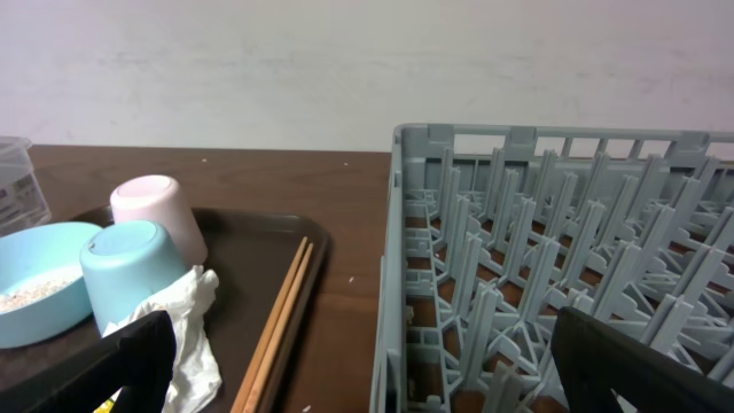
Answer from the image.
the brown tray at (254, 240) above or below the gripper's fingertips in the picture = above
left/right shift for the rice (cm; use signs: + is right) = -30
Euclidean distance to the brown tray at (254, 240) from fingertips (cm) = 33
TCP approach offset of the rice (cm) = 19
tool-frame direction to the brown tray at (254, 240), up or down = down
